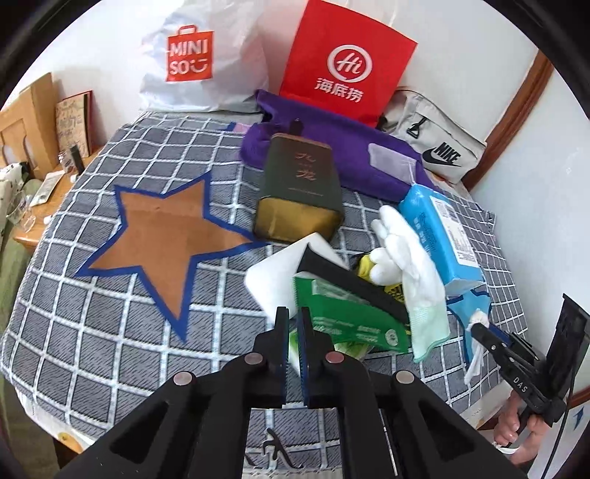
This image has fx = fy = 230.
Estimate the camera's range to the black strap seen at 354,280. 7.7 inches
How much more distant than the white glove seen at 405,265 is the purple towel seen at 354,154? 7.3 inches
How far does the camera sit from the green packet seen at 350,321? 6.8 inches
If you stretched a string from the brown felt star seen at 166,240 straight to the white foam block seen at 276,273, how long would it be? 4.6 inches
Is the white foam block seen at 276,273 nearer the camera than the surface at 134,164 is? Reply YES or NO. YES
